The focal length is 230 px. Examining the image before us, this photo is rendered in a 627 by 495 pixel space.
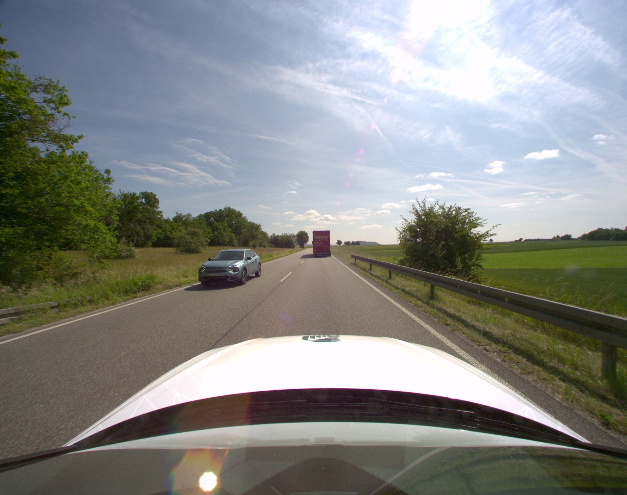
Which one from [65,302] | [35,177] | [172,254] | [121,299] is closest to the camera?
[65,302]

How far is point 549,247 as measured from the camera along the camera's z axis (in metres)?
73.8

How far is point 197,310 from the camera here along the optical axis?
5898 millimetres

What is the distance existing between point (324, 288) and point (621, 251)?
85.4 m

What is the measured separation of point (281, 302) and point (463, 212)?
48.8 ft

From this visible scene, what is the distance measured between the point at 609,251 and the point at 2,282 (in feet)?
313

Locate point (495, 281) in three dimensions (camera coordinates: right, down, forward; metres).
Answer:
(17.10, 3.38, 22.58)

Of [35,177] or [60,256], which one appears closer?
[35,177]

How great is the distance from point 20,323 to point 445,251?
17.4 metres

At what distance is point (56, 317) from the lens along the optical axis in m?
5.42

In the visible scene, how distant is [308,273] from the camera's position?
13777 mm

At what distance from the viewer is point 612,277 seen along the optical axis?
20.7 m

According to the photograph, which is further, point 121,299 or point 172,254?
point 172,254

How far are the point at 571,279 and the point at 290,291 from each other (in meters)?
25.6

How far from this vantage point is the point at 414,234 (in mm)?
15511

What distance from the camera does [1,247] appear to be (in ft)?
26.2

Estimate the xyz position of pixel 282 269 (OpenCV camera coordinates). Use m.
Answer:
(-2.51, 1.64, 16.79)

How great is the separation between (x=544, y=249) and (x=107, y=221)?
329ft

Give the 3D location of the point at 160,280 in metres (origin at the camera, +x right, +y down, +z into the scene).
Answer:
(-6.49, 1.38, 9.69)

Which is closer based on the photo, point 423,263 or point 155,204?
point 423,263

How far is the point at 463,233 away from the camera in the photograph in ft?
47.6

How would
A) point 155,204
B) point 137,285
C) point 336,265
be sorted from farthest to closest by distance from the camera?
point 155,204 > point 336,265 > point 137,285

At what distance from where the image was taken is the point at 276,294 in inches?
305
